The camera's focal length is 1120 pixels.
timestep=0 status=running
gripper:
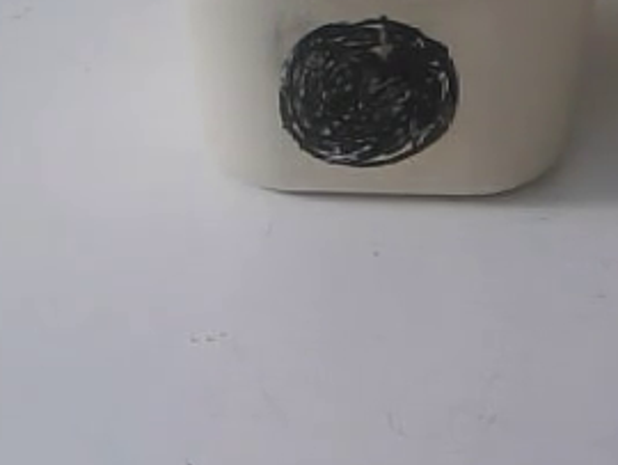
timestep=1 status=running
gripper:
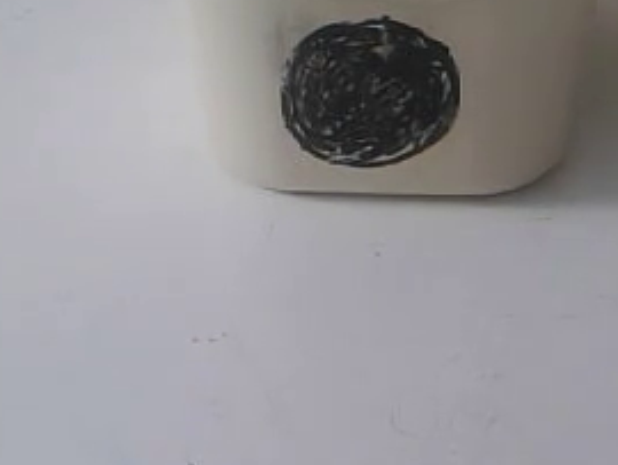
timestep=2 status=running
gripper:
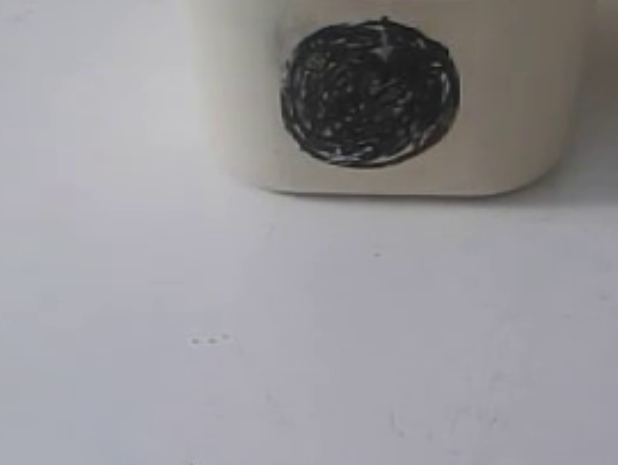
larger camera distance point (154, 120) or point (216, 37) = point (154, 120)
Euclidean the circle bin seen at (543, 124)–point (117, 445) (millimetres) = 206
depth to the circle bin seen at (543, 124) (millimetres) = 439
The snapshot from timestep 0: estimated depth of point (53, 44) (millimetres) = 585
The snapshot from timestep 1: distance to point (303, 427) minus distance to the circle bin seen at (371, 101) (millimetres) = -68
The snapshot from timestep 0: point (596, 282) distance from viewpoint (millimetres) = 409
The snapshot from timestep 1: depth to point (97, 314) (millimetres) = 402
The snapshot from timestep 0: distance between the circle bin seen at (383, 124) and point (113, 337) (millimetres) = 127
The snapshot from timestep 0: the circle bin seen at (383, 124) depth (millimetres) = 426
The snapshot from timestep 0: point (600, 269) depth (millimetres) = 416
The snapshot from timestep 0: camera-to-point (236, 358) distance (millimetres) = 379
